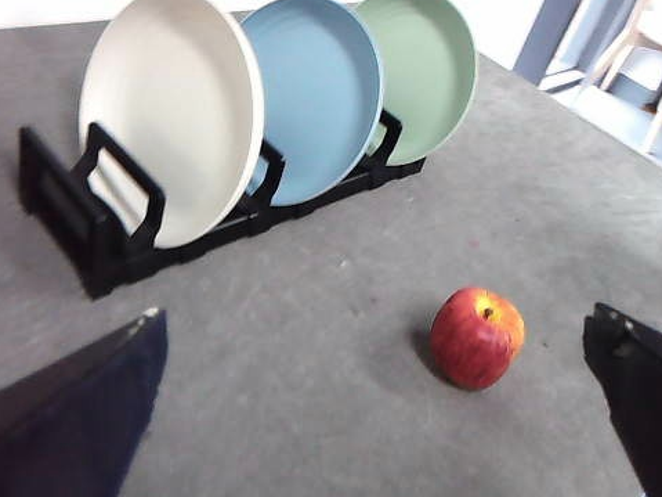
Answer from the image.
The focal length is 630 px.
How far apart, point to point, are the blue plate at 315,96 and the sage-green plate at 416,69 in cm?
15.8 cm.
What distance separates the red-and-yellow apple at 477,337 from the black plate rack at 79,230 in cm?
30.7 cm.
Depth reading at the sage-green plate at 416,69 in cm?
70.1 cm.
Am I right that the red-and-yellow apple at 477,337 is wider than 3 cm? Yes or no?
Yes.
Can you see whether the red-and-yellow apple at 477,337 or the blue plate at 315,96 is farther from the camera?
The blue plate.
